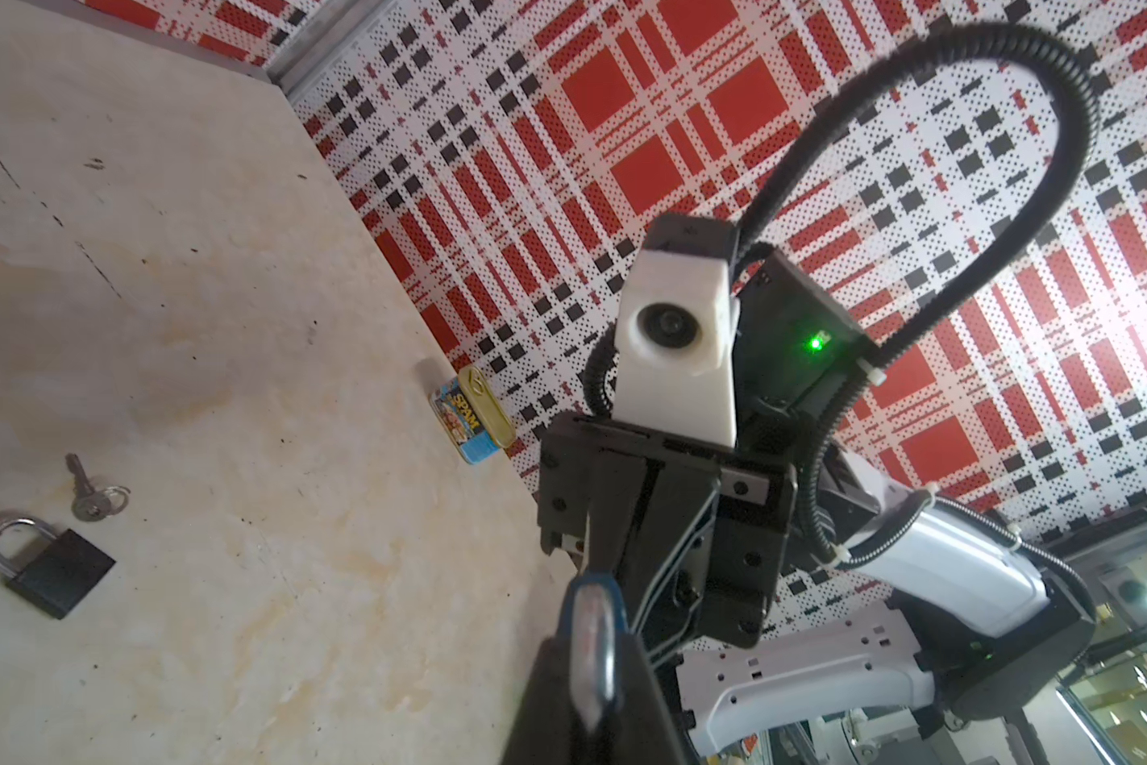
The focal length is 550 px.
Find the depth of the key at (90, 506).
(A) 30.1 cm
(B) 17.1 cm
(A) 30.1 cm
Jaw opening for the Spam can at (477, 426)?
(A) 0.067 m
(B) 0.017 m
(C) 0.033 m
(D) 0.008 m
(A) 0.067 m
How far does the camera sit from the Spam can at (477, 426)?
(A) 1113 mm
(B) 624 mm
(B) 624 mm
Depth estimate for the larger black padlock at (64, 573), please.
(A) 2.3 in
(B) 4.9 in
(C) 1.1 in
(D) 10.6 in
(D) 10.6 in
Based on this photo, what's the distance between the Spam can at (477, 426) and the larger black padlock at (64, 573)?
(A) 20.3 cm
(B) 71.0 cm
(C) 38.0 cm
(C) 38.0 cm
